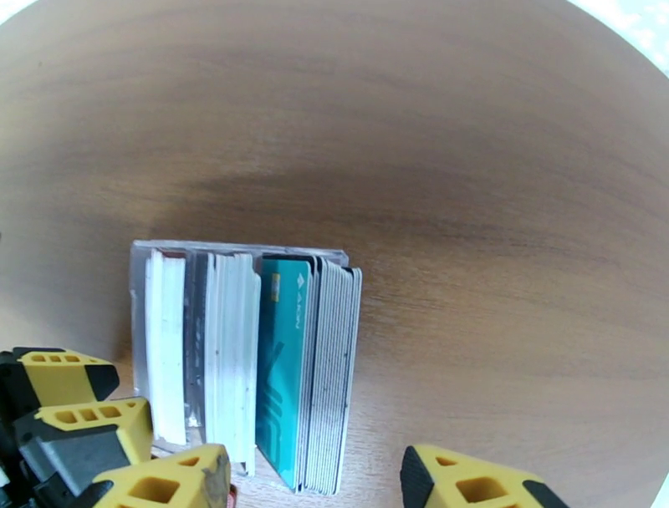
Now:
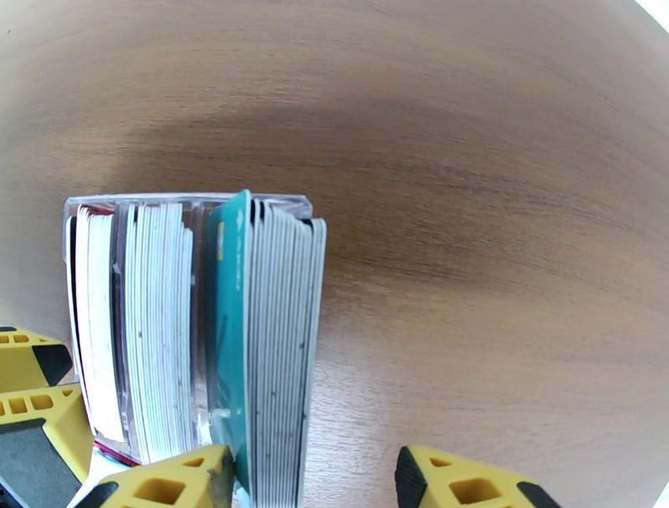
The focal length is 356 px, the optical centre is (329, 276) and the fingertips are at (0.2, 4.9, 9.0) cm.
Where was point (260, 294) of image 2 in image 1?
[317, 323]
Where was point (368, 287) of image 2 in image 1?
[380, 318]
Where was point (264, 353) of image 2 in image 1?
[320, 362]
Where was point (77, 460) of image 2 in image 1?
[139, 461]
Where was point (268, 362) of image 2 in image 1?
[322, 367]
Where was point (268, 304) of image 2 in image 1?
[322, 330]
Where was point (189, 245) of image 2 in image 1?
[258, 287]
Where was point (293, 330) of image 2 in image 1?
[339, 347]
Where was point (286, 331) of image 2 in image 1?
[335, 345]
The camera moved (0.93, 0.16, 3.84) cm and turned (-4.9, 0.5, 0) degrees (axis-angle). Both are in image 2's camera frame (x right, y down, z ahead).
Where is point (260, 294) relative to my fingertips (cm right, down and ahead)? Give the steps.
Same point in image 1: (317, 323)
Lens distortion: small
With the camera's turn undone = (317, 323) rotated by (4.9, -0.5, 0) degrees = (314, 292)
Disparity in x = 314 - 260 = 54 px
Pixels from centre = 314 - 329 = -15 px
Depth = (focal length * move right - pixels from centre * move ahead) / disparity = (356 * 0.93 - (-15) * 3.84) / 54 = (331.08 - (-57.6)) / 54 = 388.68 / 54 = 7.2 cm
Right of the camera = (x - centre x) * depth / focal length = (260 - 329) * 7.2 / 356 = -1.4 cm
Down from the camera = (y - centre y) * depth / focal length = (294 - 276) * 7.2 / 356 = 0.4 cm
Offset = (right, down, depth) - fingertips = (-1.4, 0.4, 7.2) - (0.2, 4.9, 9.0) = (-1.6, -4.5, -1.8) cm
Would closing now pinch that exact spot? no
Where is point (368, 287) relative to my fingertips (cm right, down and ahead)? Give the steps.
Same point in image 1: (380, 318)
Lens distortion: small
With the camera's turn undone = (380, 318) rotated by (4.9, -0.5, 0) degrees = (377, 287)
Disparity in x = 377 - 368 = 9 px, too small to triangulate
Depth ≈ 15.5 cm
Right of the camera = (x - centre x) * depth / focal length = (368 - 329) * 15.5 / 356 = 1.7 cm
Down from the camera = (y - centre y) * depth / focal length = (287 - 276) * 15.5 / 356 = 0.5 cm
Offset = (right, down, depth) - fingertips = (1.7, 0.5, 15.5) - (0.2, 4.9, 9.0) = (1.5, -4.4, 6.5) cm
Would closing now pinch that exact spot? no
